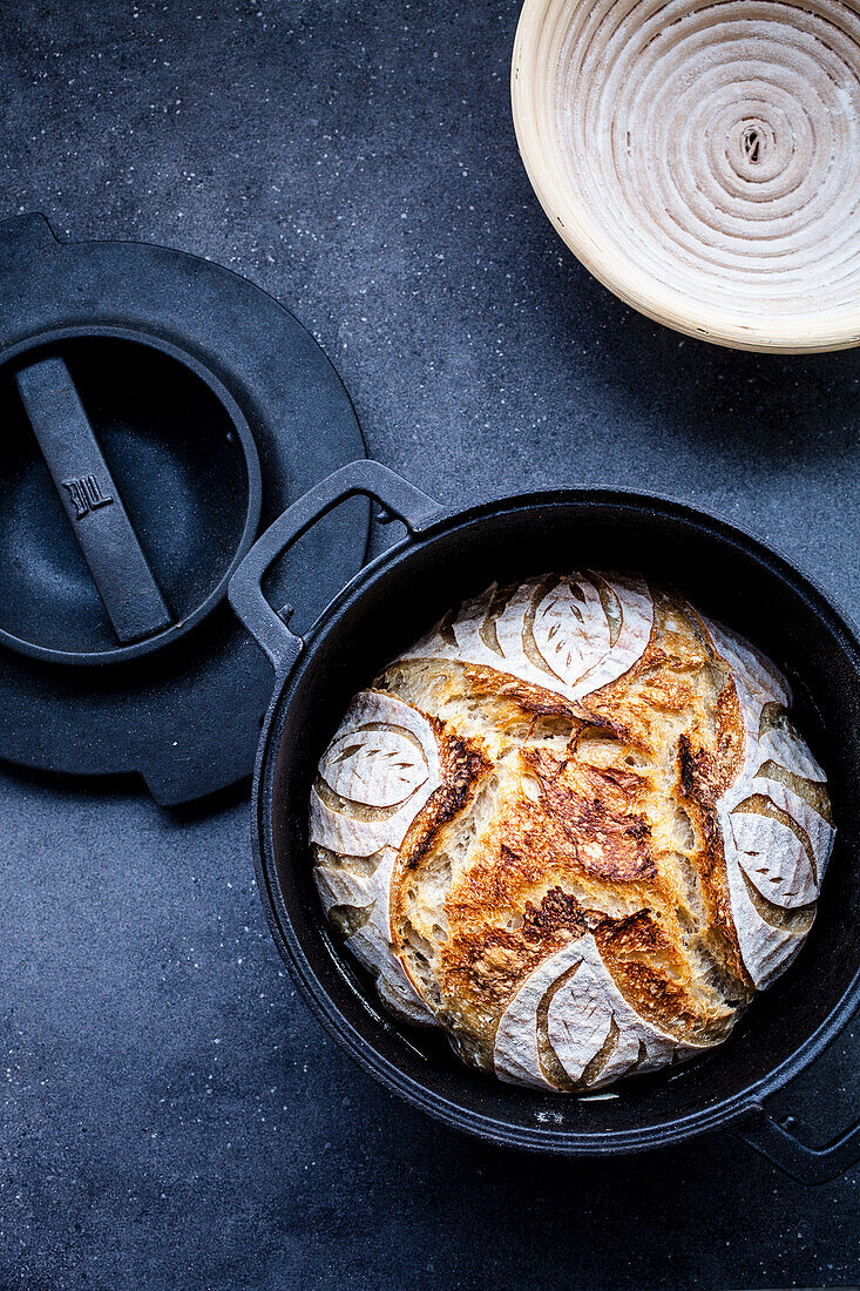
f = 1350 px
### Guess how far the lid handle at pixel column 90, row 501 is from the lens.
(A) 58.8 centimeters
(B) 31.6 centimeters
(A) 58.8 centimeters

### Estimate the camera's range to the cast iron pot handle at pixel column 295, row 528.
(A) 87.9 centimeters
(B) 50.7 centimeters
(B) 50.7 centimeters

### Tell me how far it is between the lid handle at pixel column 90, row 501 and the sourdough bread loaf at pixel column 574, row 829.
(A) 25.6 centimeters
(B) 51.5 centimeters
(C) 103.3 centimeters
(A) 25.6 centimeters

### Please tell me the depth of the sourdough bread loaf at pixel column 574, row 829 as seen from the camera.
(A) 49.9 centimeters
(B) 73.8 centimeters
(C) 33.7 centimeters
(A) 49.9 centimeters

